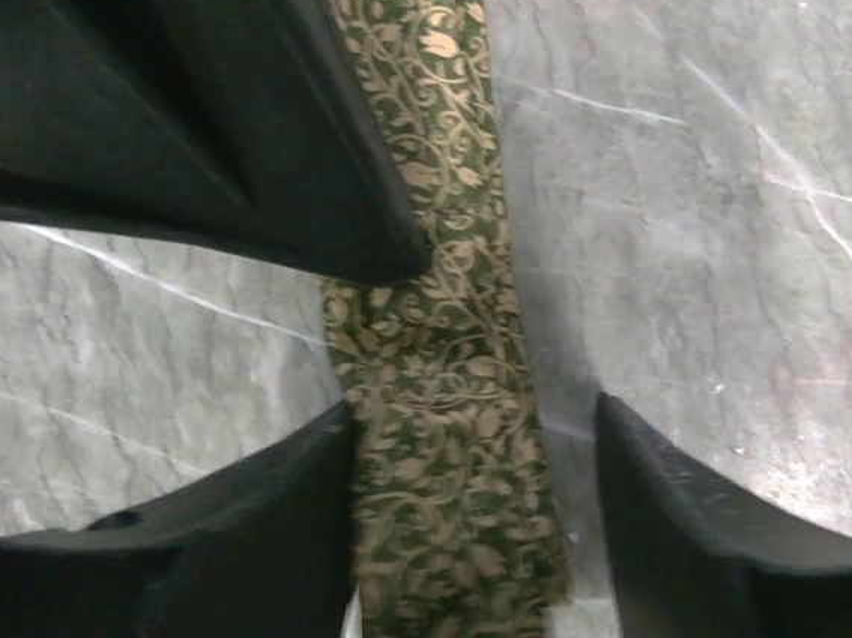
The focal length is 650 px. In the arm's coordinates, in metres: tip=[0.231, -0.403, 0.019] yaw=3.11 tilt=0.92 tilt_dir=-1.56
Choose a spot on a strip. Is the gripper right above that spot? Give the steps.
Strip: at (438, 403)
Going straight down, the gripper lands at: (487, 407)
Offset right in the image ≈ -0.009 m
Offset up in the image ≈ 0.002 m
Image right, in the arm's axes = (cos(yaw), sin(yaw)) = (cos(3.11), sin(3.11)) = (-1.000, 0.032)
Image up, in the arm's axes = (-sin(yaw), cos(yaw)) = (-0.032, -1.000)
Move = offset right × image right + offset up × image up = -0.009 × (-1.000, 0.032) + 0.002 × (-0.032, -1.000) = (0.009, -0.002) m
Goal = tip + move = (0.231, -0.403) + (0.009, -0.002) = (0.240, -0.405) m
Length of the move = √(0.009² + (-0.002)²) = 0.009 m
Lined up (within 0.02 m)? 0.009 < 0.02, so yes
